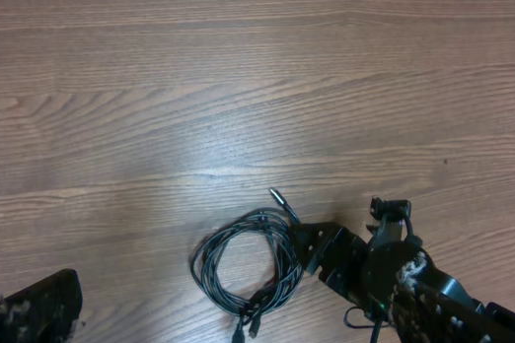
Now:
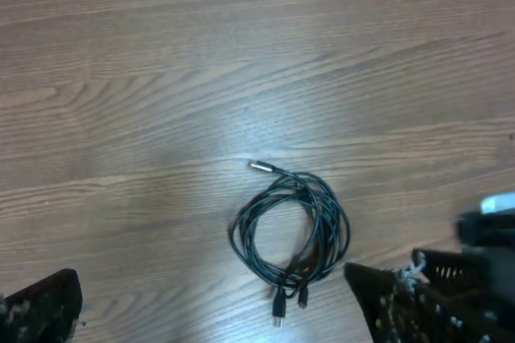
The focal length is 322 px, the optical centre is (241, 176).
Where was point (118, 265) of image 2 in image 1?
hidden
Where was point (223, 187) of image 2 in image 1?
[184, 202]
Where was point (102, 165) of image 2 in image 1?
[62, 177]
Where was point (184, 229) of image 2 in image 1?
[145, 242]
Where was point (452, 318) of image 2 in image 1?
on the gripper
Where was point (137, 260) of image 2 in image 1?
[95, 274]
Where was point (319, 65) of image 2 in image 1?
[277, 90]
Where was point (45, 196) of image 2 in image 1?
[0, 208]
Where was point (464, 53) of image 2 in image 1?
[405, 86]
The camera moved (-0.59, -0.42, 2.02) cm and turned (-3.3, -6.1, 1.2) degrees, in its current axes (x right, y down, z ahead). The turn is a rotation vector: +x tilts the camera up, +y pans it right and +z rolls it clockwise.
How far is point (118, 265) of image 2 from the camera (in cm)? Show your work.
In image 1: hidden, so can't triangulate
Depth ≈ 42.1 cm
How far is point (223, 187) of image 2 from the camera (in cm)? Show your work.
In image 1: (184, 202)
Lens distortion: small
Without the rotation = (184, 202) rotated by (3.3, 6.1, -1.2) degrees = (219, 184)
Parallax in x = 219 - 223 = -4 px, too small to triangulate
Depth ≈ 43.2 cm
